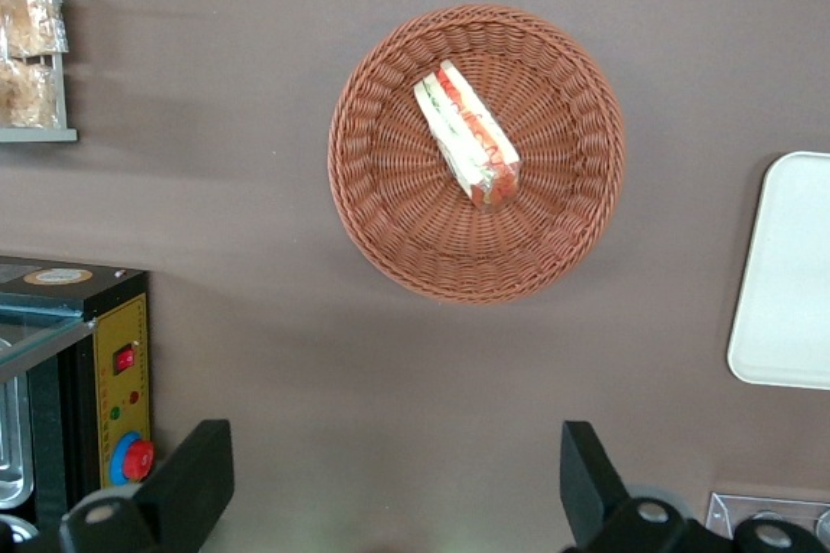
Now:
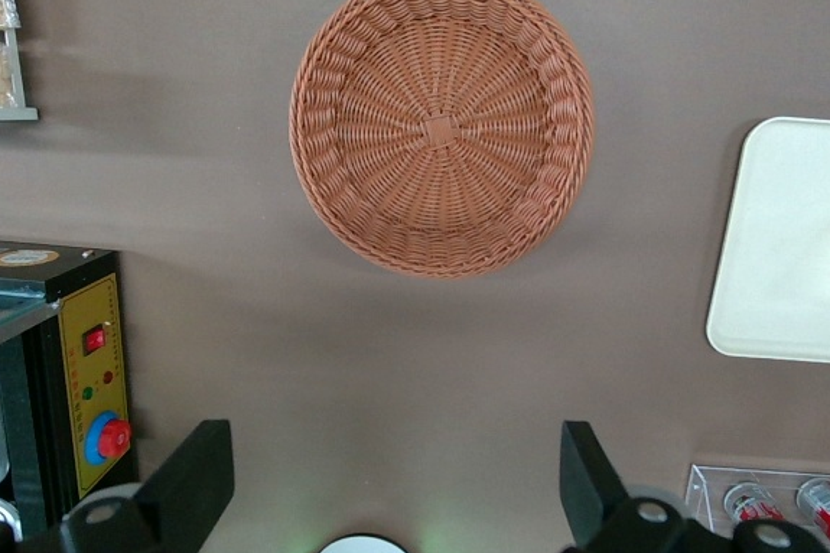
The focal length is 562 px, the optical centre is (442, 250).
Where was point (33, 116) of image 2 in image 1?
[73, 137]
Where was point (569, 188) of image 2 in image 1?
[599, 218]
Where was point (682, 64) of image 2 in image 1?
[706, 100]
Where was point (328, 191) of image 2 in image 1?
[363, 216]
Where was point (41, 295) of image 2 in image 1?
[78, 314]
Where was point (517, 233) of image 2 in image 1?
[547, 261]
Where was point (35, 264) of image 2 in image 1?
[70, 283]
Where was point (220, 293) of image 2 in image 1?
[248, 315]
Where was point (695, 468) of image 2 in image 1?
[715, 497]
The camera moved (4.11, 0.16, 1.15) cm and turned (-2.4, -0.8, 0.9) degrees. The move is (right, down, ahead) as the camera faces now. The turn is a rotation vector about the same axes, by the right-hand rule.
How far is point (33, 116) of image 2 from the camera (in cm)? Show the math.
Same point in image 1: (73, 137)
Lens distortion: small
Corrected for the turn = (73, 137) rotated by (2.4, 0.8, -0.9) degrees = (79, 119)
Shift in x = 79 − 33 = 46 px
Pixels from centre = 79 − 442 = -363 px
Depth = (focal length × move right − pixels from centre × move ahead) / shift = (562 × 4.11 − (-363) × 1.15) / 46 = (2309.82 − (-417.45)) / 46 = 2727.27 / 46 = 59.3 cm
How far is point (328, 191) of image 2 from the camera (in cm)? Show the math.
Same point in image 1: (363, 216)
Lens distortion: small
Corrected for the turn = (363, 216) rotated by (2.4, 0.8, -0.9) degrees = (370, 194)
Shift in x = 370 − 328 = 42 px
Pixels from centre = 370 − 442 = -72 px
Depth = (focal length × move right − pixels from centre × move ahead) / shift = (562 × 4.11 − (-72) × 1.15) / 42 = (2309.82 − (-82.8)) / 42 = 2392.62 / 42 = 57.0 cm
